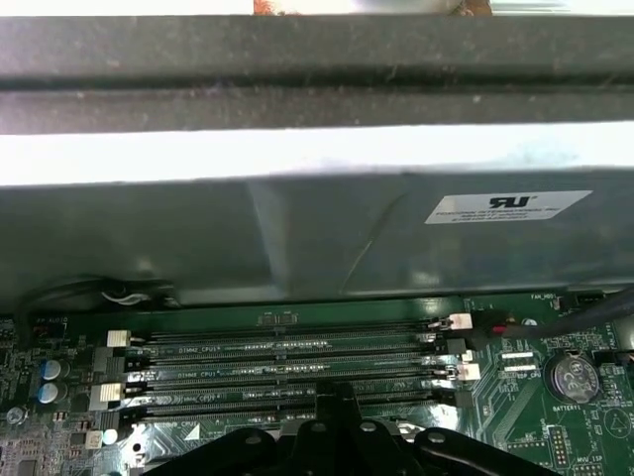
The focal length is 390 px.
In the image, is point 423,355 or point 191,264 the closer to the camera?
point 191,264

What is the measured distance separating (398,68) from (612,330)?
0.206m

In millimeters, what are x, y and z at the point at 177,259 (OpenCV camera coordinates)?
(-44, 5, 122)

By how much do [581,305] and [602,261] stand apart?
0.050 meters

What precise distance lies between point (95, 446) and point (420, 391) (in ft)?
0.452

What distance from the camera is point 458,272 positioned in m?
0.146

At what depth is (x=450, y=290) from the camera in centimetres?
18.3

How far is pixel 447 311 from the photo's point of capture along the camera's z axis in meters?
0.183

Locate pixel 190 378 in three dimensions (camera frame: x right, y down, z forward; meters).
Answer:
(-0.055, 0.058, 0.168)

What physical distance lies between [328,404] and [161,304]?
9.4 centimetres

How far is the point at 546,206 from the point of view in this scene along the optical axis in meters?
0.085

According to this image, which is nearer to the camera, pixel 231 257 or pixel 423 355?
pixel 231 257

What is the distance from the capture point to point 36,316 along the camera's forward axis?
0.174 meters

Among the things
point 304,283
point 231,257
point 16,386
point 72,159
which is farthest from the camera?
point 16,386

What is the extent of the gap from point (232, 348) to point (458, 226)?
0.118 meters

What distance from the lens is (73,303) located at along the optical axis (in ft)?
0.538

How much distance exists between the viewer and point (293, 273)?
0.132 meters

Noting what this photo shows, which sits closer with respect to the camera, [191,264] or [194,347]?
[191,264]

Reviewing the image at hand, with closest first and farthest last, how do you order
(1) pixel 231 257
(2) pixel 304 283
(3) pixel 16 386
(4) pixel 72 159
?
(4) pixel 72 159 → (1) pixel 231 257 → (2) pixel 304 283 → (3) pixel 16 386

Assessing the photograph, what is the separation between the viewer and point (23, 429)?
160mm

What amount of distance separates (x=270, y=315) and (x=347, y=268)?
0.063 m

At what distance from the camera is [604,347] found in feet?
0.600

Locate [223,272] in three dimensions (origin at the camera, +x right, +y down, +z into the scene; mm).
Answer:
(-34, 10, 140)
